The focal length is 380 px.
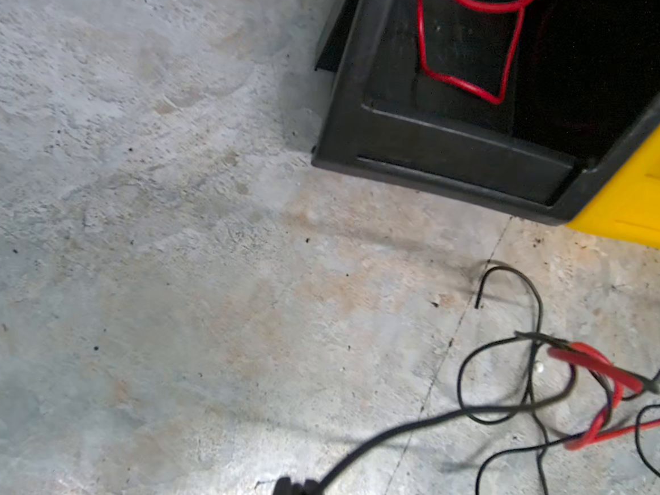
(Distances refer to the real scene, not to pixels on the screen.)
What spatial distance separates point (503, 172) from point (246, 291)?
0.117 m

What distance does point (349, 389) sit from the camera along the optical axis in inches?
6.77

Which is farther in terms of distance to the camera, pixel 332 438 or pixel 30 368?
pixel 332 438

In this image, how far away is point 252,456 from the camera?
0.506ft

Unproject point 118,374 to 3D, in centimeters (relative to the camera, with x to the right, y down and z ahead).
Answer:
(-8.6, 4.8, 14.2)

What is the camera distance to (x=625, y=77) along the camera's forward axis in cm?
16.2

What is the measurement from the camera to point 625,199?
17.6cm

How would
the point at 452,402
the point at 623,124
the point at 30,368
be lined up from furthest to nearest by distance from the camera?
the point at 452,402, the point at 623,124, the point at 30,368

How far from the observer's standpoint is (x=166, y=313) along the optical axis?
0.152 metres

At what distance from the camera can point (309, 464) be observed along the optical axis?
0.161 metres

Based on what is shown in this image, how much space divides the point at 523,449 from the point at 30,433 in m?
0.222

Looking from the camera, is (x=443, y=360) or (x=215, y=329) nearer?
(x=215, y=329)

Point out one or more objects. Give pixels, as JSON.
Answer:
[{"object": "black cable", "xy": [403, 428]}]

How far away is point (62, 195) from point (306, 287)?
10.7 cm

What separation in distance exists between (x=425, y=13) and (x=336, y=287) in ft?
0.455

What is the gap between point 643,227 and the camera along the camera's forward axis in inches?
7.48

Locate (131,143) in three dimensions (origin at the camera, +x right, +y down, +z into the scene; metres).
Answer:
(-0.084, -0.041, 0.157)

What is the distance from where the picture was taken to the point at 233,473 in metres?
0.151
